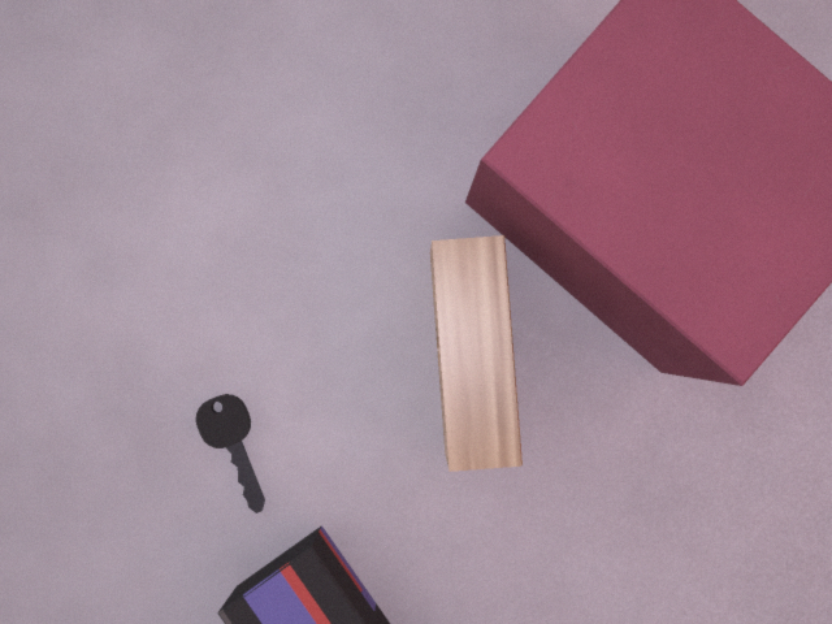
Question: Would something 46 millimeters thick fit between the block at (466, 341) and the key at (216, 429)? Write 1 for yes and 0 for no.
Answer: 1

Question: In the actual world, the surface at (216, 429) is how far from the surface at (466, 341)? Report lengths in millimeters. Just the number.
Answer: 98

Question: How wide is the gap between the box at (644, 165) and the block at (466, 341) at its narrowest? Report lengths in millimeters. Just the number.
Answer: 6

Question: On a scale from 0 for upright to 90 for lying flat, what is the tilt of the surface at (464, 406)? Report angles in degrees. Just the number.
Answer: 90

